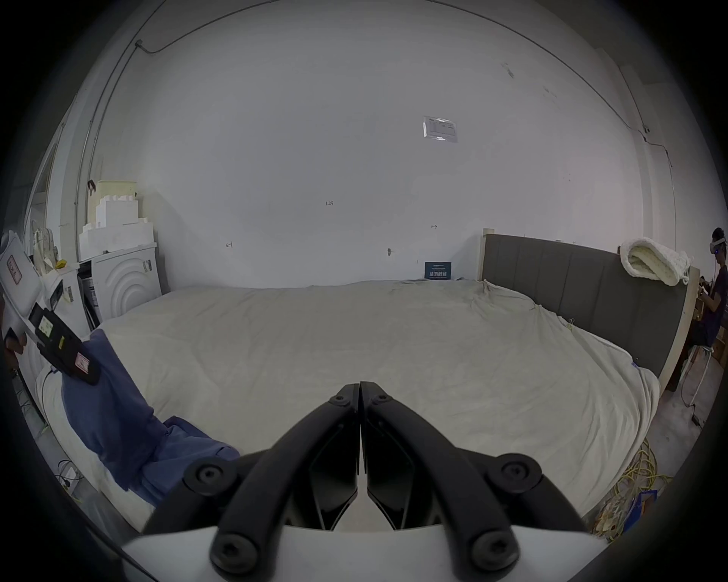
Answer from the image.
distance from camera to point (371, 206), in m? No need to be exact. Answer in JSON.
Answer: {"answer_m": 1.16}
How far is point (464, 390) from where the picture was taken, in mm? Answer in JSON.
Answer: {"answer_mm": 389}
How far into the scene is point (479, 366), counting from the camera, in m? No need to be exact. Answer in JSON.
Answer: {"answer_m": 0.45}
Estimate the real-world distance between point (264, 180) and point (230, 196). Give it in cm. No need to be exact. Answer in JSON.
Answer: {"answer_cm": 25}
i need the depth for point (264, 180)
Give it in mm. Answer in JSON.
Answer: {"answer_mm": 1072}
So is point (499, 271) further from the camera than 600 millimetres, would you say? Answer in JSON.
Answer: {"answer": true}
